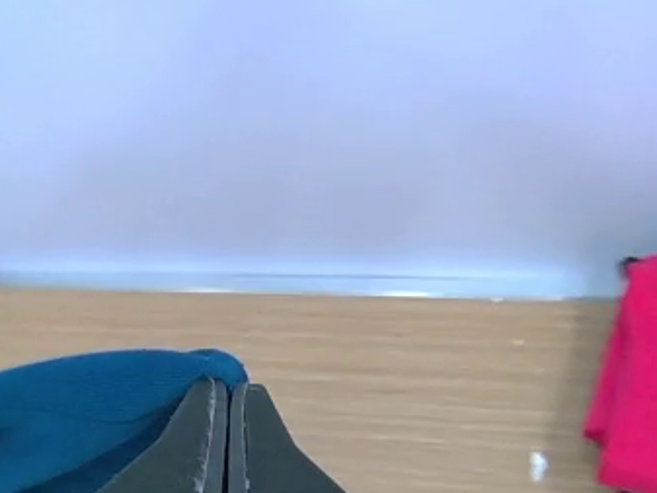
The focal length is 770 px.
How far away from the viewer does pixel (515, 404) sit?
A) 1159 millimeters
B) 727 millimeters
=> B
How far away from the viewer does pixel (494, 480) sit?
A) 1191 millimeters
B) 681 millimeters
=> B
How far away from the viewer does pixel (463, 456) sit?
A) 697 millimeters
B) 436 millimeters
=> A
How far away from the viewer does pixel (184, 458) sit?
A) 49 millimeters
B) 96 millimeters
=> B
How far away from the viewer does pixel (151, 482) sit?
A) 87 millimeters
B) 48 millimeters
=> A
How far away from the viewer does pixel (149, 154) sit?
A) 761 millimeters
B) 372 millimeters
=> A
